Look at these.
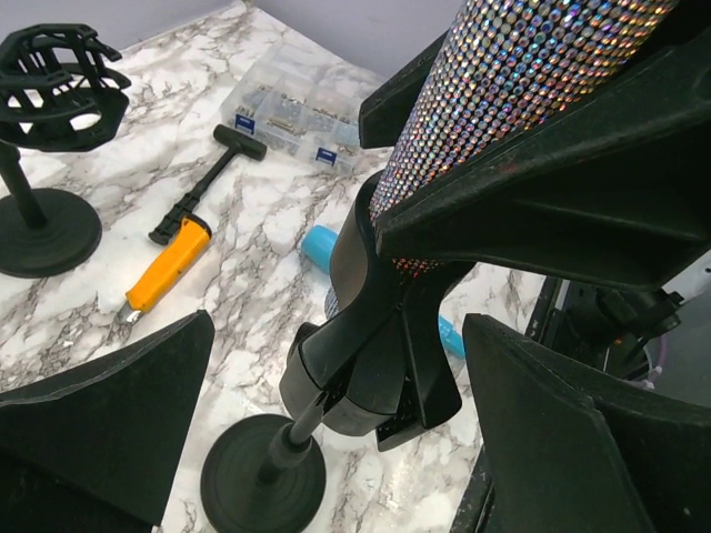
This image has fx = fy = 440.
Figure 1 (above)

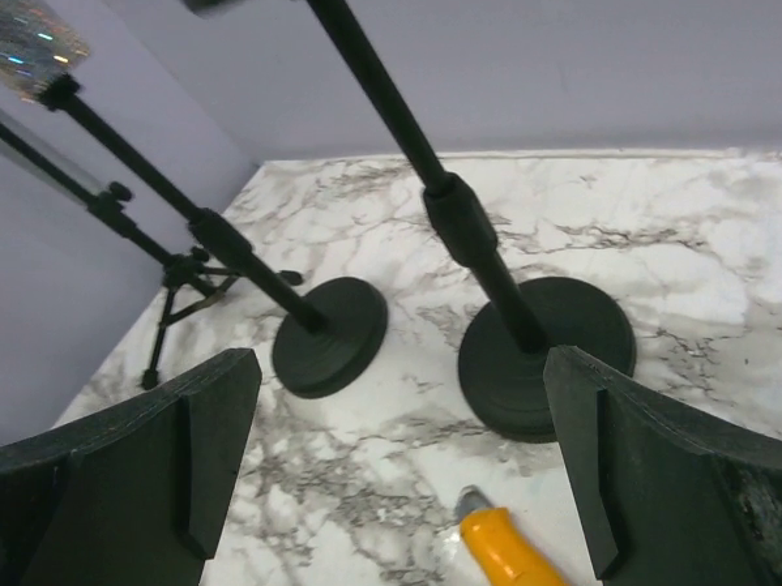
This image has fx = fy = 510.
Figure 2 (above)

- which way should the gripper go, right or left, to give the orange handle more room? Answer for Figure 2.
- left
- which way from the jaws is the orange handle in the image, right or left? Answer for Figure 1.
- left
